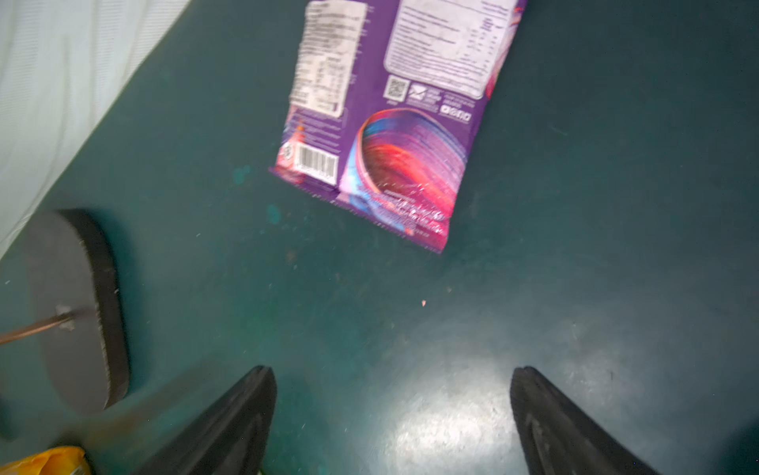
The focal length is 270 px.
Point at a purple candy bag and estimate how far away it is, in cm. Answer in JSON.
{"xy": [399, 66], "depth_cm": 15.3}
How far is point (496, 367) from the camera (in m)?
0.180
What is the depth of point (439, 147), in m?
0.155
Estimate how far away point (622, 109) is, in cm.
14.4
